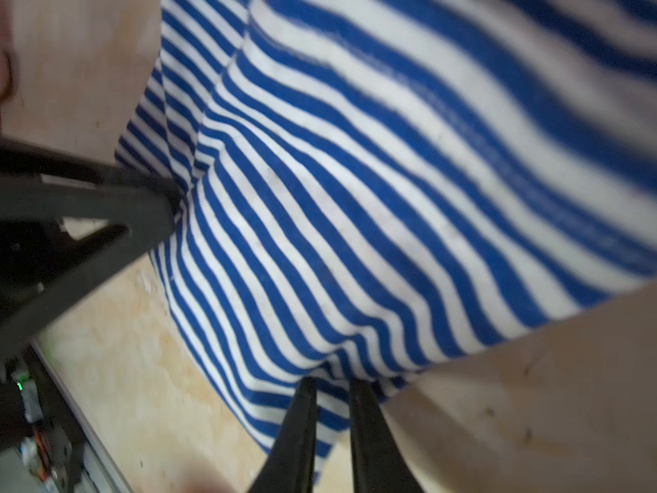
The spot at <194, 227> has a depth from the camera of 0.120 metres.
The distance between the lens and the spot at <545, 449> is 0.079 metres.
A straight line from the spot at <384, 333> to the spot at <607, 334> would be 0.056 metres long.
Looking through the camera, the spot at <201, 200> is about 0.116 metres away.
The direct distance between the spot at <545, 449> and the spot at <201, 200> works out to 0.141 metres.
